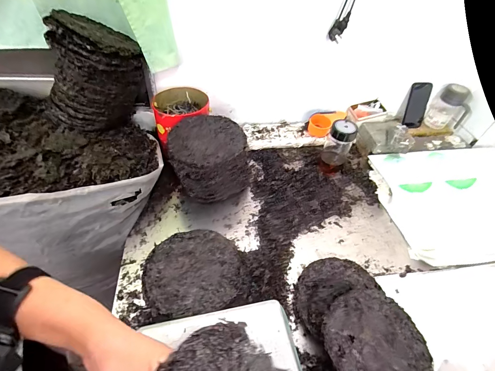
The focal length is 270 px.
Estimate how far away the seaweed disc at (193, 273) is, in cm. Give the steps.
Endpoints: (142, 273), (245, 273)
True size: about 22.9 cm
Size in the image = 245 - 142 = 103 px
Depth = focal length * true size / size in the image = 270 * 22.9 / 103 = 60.0 cm
